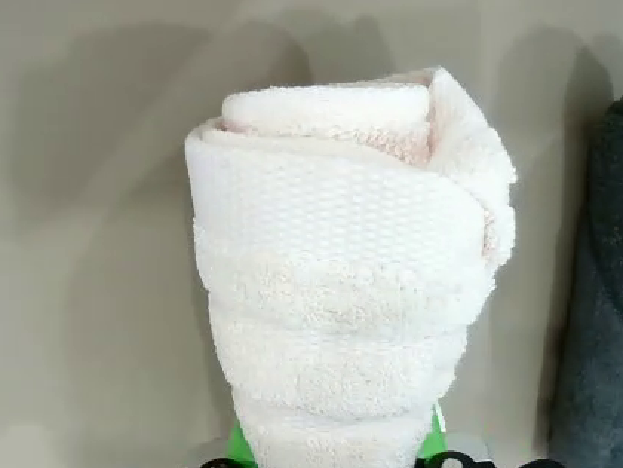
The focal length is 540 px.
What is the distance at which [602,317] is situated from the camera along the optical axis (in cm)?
20.7

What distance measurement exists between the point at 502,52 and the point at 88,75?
0.15 m

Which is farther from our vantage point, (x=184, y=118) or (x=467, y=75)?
(x=467, y=75)

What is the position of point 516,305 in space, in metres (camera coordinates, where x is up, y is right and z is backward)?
(-0.031, 0.090, -0.223)

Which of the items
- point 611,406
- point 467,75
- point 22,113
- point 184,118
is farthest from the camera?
point 611,406

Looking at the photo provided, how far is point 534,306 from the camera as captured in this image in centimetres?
22.9

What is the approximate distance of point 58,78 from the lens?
0.413 feet

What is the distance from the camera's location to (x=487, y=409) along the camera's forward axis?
0.750 ft

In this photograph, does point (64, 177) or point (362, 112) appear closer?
point (362, 112)

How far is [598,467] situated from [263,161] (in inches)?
9.05

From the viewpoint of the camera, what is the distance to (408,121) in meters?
0.10

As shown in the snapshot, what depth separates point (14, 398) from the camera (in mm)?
135

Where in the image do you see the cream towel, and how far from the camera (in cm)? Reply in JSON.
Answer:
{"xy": [344, 339], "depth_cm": 9.7}

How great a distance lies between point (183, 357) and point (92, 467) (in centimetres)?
4.8

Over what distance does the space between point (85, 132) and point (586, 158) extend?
21.1 cm

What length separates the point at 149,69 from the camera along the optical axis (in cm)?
13.6

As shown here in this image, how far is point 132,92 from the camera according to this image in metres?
0.14

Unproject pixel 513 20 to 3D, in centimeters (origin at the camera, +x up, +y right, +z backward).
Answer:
(8.5, 7.9, -19.1)
